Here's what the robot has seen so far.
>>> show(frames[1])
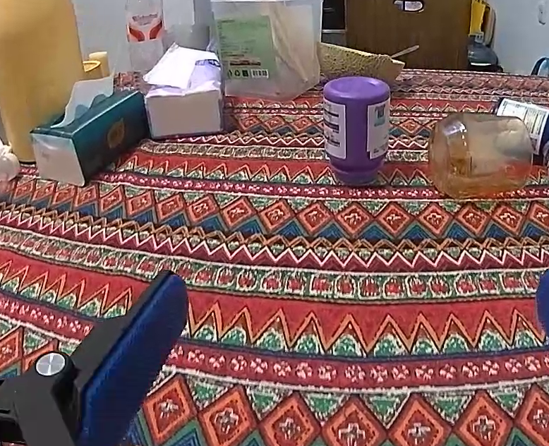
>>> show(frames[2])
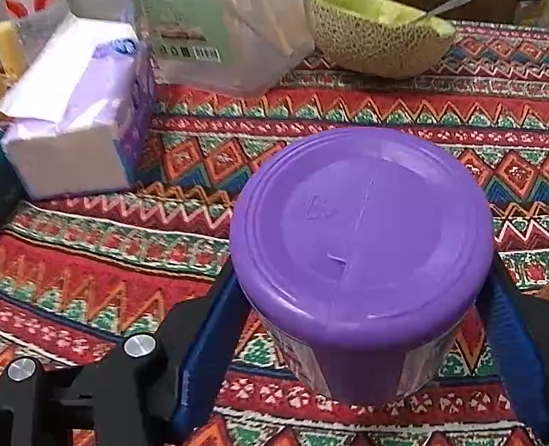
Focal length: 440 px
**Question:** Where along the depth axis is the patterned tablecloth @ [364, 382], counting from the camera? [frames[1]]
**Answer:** I'd estimate 9.6 in.

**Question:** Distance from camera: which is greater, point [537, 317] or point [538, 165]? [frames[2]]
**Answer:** The farther one is point [538, 165].

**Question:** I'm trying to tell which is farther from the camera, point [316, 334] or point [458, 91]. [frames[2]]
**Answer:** Point [458, 91], by depth.

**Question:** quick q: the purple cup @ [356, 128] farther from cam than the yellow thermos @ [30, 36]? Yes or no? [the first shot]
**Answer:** No.

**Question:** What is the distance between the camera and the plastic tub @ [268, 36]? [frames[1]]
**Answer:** Roughly 22.8 in from the viewpoint.

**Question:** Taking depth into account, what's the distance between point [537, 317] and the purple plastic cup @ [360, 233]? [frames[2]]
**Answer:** 1.7 in

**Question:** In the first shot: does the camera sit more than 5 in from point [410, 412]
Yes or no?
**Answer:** Yes.

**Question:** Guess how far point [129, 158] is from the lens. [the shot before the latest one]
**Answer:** That's 19.7 in.

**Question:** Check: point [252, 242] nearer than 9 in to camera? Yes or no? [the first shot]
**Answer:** No.

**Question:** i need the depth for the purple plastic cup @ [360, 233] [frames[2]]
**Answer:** 3.7 in, roughly.

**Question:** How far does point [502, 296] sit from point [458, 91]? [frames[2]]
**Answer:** It comes to 12.4 in.

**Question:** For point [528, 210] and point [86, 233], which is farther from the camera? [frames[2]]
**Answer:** Point [86, 233] is the farther one.

